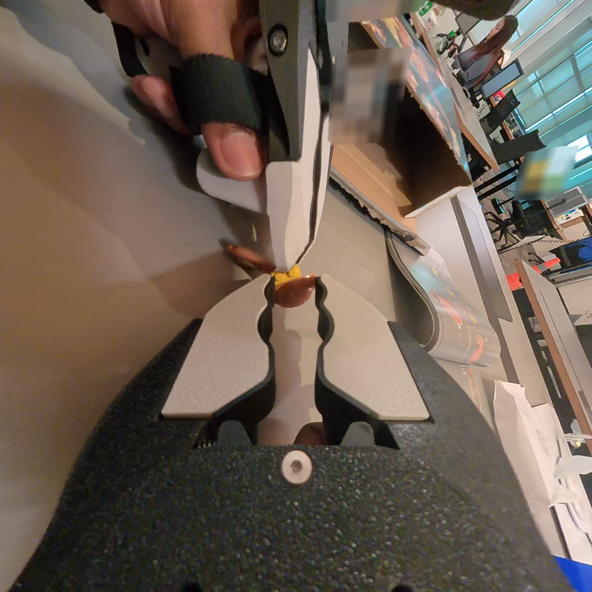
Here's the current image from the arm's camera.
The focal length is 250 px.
Distance of pixel column 552, row 76 from the lens? I need it in centimetres.
467.2

Range to pixel column 239, row 77? I need it in centimetres.
9.7

For this image, determine the depth of pixel column 133, row 330. I need it in centimetres.
11.6

